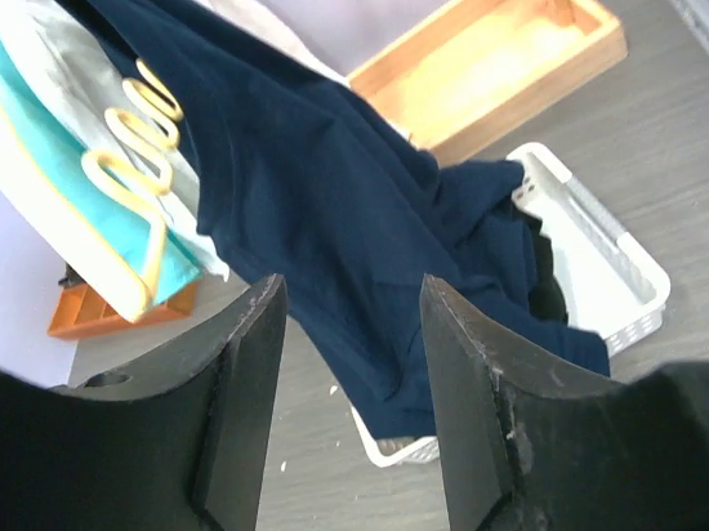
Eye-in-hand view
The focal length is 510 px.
### Which way must the white basket seen at (614, 285) move to reach the navy garment seen at (319, 196), left or right?
left

### Relative to the photo, should the white basket seen at (614, 285) be pushed down or up so it arrives at the navy garment seen at (319, 196)?
up

